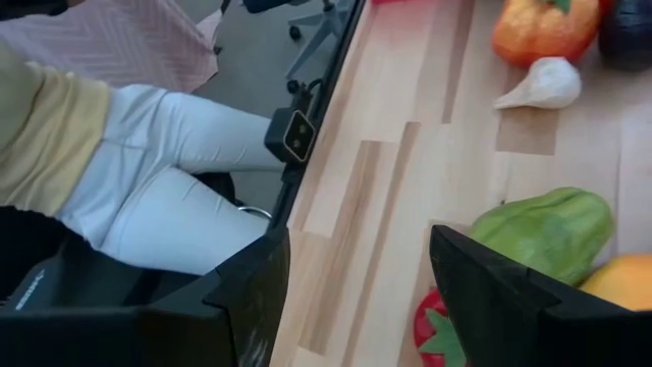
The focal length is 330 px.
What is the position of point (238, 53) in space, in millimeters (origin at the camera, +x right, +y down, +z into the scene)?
(-557, -810, 2020)

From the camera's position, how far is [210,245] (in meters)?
0.651

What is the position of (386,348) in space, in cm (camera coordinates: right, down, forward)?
(4.6, 13.2, 26.7)

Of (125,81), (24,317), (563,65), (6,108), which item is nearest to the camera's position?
(24,317)

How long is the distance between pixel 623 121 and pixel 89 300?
3.121ft

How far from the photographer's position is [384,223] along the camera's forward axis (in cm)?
31.1

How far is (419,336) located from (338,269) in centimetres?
10.7

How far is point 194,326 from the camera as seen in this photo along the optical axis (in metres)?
0.047

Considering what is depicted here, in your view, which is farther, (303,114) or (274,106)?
(274,106)

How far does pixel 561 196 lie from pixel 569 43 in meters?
0.138

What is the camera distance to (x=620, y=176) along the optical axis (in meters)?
0.255

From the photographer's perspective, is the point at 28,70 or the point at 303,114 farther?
the point at 28,70

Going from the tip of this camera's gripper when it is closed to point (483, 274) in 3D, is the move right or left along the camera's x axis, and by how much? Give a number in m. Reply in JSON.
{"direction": "right", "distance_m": 0.024}

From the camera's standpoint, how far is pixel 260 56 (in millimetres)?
1926

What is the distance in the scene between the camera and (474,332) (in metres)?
0.080

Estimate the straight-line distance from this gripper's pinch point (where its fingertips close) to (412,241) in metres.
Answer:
0.198

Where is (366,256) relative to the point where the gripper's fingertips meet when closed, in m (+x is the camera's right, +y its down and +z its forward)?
(0.023, 0.046, 0.195)

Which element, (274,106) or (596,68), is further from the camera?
(274,106)

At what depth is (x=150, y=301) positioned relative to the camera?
730mm

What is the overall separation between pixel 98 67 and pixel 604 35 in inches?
72.88

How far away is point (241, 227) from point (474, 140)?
481 millimetres

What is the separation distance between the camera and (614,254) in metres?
0.236

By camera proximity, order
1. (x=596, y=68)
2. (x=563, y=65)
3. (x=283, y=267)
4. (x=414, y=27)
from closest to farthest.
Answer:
(x=283, y=267), (x=563, y=65), (x=596, y=68), (x=414, y=27)

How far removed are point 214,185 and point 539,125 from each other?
70.0cm

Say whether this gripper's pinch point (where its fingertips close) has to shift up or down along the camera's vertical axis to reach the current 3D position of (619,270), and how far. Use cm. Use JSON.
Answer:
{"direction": "down", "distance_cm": 3.3}

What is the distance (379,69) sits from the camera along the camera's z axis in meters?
0.391

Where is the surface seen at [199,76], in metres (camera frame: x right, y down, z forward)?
(-0.789, -0.656, 1.989)
